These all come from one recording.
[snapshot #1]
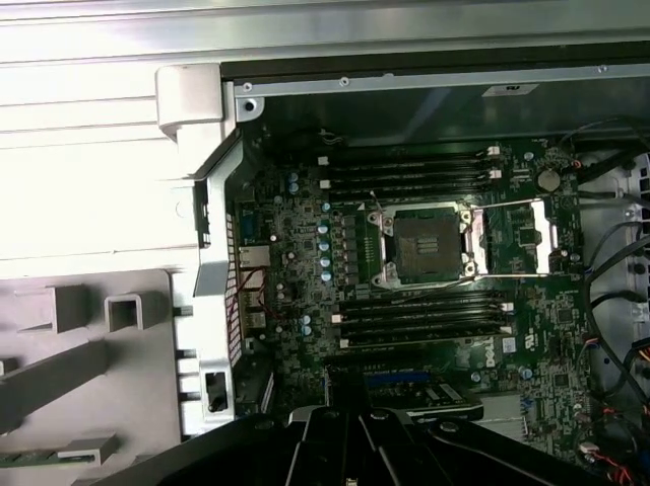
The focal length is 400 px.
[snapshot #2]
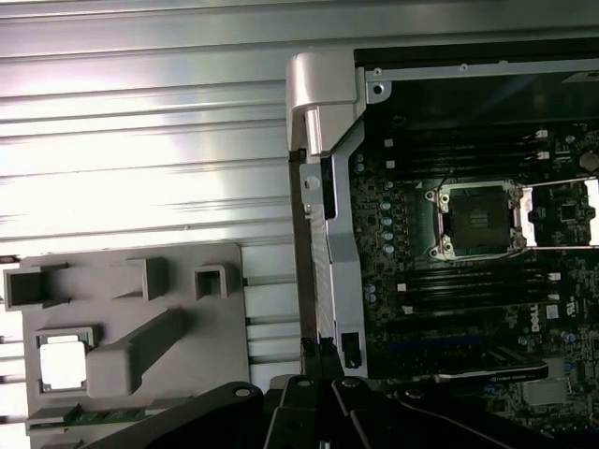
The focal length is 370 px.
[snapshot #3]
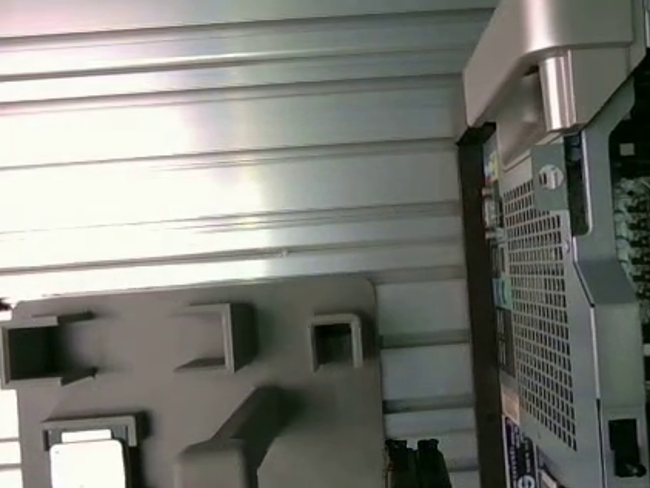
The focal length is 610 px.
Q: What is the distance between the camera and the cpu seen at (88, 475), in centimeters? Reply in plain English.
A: 35.7 centimeters, roughly.
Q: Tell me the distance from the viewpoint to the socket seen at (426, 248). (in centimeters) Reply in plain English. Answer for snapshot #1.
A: Somewhere near 35.6 centimeters.
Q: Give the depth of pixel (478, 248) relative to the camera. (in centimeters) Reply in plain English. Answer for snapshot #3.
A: Pixel (478, 248) sits about 35.0 centimeters away.
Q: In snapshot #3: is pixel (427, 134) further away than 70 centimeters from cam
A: nope
